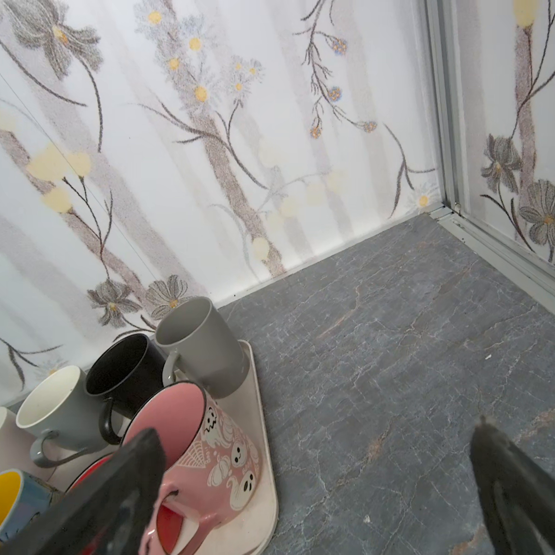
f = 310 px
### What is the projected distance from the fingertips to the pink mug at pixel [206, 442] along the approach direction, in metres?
Measured along the approach axis, the fingertips are short of the pink mug at pixel [206, 442] by 0.123 metres.

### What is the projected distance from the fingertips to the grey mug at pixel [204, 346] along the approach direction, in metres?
Measured along the approach axis, the fingertips are short of the grey mug at pixel [204, 346] by 0.247 metres.

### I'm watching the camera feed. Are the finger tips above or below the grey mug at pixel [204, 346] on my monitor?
The finger tips appear below the grey mug at pixel [204, 346] in the image.

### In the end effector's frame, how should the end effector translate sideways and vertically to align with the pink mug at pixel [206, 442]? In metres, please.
In the end effector's frame, pointing the fingers straight at the pink mug at pixel [206, 442] calls for a shift of 0.096 metres left and 0.166 metres down.

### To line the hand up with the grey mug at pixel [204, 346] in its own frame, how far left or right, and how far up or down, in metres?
To center the grey mug at pixel [204, 346] on the tool axis, the gripper moves 0.138 metres left and 0.167 metres down.

